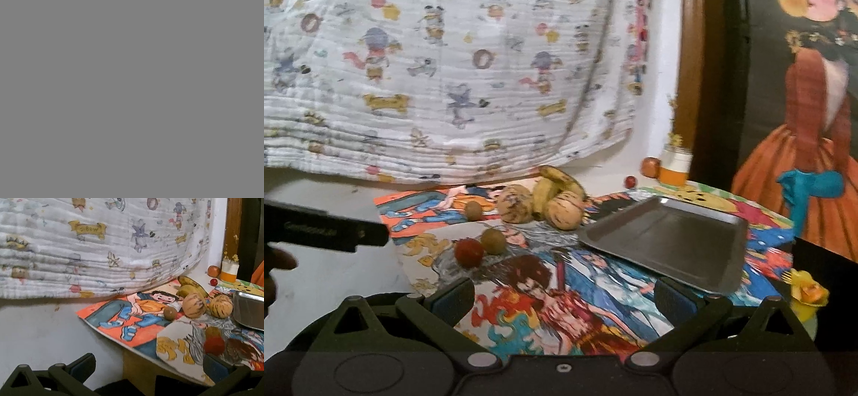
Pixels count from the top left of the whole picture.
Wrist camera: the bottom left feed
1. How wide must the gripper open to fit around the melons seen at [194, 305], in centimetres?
4.9 centimetres
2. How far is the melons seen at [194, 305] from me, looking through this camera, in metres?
0.324 metres
